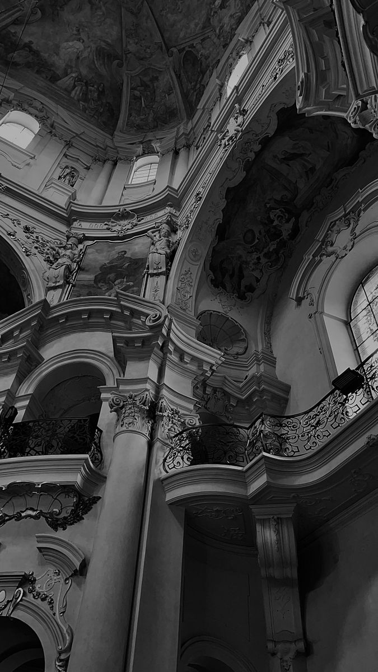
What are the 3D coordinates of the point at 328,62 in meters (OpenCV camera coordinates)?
(1.51, -2.96, 5.66)

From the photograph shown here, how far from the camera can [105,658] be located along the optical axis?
5.66 metres

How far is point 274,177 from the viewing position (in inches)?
446

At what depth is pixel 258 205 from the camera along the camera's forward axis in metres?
11.5

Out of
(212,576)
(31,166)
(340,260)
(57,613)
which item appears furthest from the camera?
(31,166)

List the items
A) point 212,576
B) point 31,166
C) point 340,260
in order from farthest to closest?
point 31,166, point 340,260, point 212,576

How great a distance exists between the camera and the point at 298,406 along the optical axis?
938 centimetres

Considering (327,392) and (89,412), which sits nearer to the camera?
(327,392)

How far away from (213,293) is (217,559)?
226 inches

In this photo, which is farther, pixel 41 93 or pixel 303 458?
pixel 41 93

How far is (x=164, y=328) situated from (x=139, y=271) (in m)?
2.86

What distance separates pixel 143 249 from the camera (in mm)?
12336

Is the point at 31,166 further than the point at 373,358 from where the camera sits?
Yes

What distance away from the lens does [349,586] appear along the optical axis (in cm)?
659

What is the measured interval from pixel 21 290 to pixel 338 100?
364 inches

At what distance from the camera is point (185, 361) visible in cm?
925

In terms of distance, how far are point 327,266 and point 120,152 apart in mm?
9116

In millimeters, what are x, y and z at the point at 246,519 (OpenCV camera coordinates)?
(798, 2562, 7309)

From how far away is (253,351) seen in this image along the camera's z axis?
11.0 meters

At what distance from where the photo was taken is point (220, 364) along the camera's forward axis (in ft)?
32.9

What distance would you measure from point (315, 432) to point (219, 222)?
5.75 metres

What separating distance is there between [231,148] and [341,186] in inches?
96.4

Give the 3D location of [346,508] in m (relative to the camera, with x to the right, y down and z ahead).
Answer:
(2.10, 2.29, 6.95)
